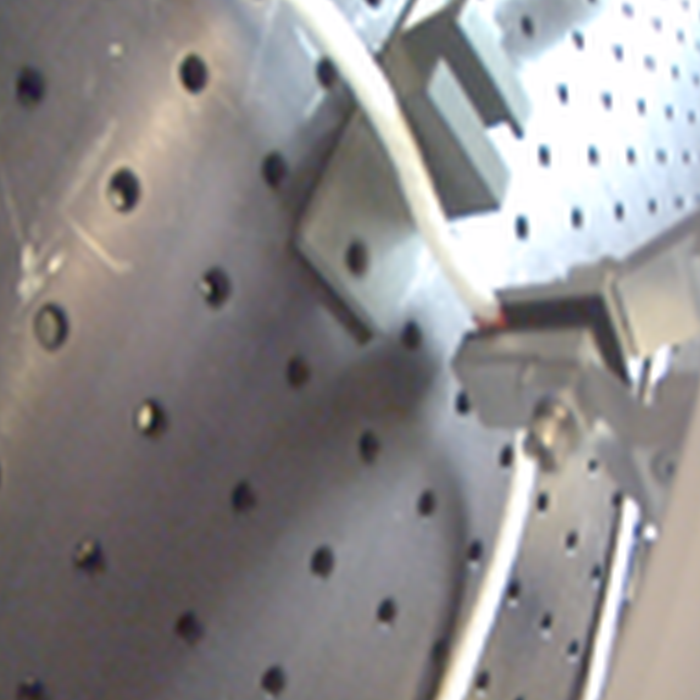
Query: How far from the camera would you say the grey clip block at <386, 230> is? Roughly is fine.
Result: The grey clip block at <386, 230> sits 14 cm from the camera.
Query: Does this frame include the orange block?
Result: No.
